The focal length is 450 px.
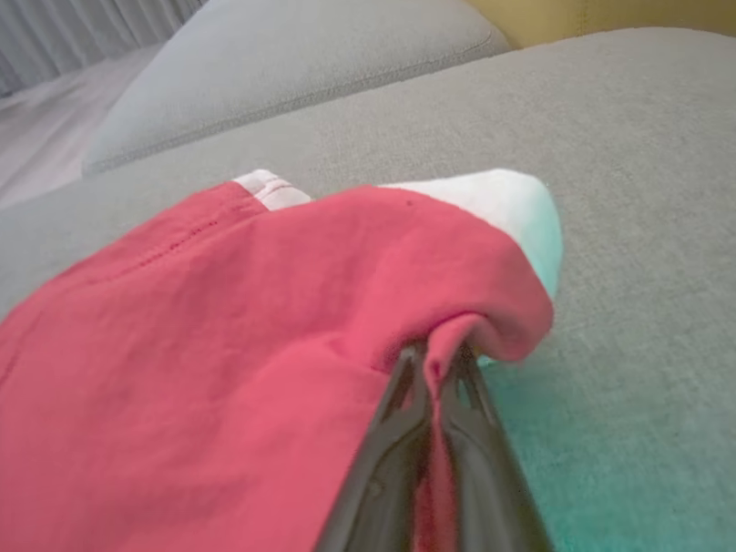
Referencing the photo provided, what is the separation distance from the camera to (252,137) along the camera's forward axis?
335mm

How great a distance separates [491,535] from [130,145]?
61.0cm

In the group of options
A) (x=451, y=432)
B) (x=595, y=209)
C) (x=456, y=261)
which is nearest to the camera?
(x=451, y=432)

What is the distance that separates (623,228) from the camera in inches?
6.42

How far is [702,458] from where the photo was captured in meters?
0.099

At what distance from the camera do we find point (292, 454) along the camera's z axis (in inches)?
4.13

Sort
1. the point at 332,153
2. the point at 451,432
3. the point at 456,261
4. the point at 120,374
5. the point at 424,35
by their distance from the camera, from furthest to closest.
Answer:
the point at 424,35, the point at 332,153, the point at 120,374, the point at 456,261, the point at 451,432

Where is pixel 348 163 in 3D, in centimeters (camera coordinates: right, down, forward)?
(-1.0, -6.1, 25.4)

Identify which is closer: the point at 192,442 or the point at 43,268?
the point at 192,442

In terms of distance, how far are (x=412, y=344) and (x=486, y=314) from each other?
0.018m

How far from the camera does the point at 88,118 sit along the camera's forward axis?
2.233 meters

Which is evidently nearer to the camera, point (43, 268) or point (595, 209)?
point (595, 209)

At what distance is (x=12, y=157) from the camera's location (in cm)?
212.3

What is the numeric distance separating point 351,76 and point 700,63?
362 millimetres

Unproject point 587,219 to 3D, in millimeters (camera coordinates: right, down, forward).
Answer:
(87, -23, 171)

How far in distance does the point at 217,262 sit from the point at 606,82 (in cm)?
25.2

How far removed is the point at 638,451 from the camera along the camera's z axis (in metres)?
0.105

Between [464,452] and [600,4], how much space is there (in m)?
0.551

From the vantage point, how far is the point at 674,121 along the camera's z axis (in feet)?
0.690

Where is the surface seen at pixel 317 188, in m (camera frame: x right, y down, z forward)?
(-0.025, -0.045, 0.241)

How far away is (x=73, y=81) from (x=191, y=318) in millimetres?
3640

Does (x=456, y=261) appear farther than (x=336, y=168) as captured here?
No

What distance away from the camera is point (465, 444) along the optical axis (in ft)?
0.226
